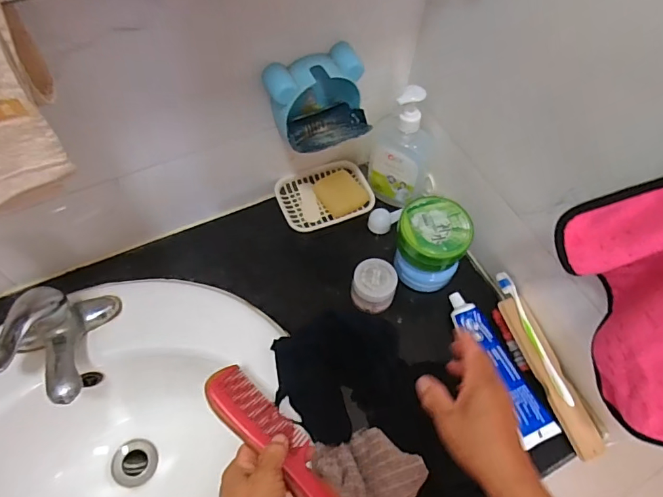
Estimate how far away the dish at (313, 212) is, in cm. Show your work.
Endpoints: (280, 209), (368, 182)
Physical size ≈ 14.0 cm
Size in the image = √((368 - 280)² + (209 - 182)²) = 92 px
Focal length ≈ 460 px
Depth = focal length · physical size / size in the image = 460 · 14.0 / 92 = 70.0 cm
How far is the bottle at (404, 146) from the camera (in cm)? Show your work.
Endpoints: (417, 84), (388, 204)
Physical size ≈ 17.3 cm
Size in the image = √((417 - 388)² + (204 - 84)²) = 123 px
Depth = focal length · physical size / size in the image = 460 · 17.3 / 123 = 64.7 cm
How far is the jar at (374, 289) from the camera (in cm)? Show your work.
Endpoints: (374, 258), (374, 314)
Physical size ≈ 7.6 cm
Size in the image = 314 - 258 = 56 px
Depth = focal length · physical size / size in the image = 460 · 7.6 / 56 = 62.4 cm
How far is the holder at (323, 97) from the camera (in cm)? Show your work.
Endpoints: (270, 100), (364, 70)
Physical size ≈ 12.3 cm
Size in the image = √((364 - 270)² + (100 - 70)²) = 99 px
Depth = focal length · physical size / size in the image = 460 · 12.3 / 99 = 57.2 cm
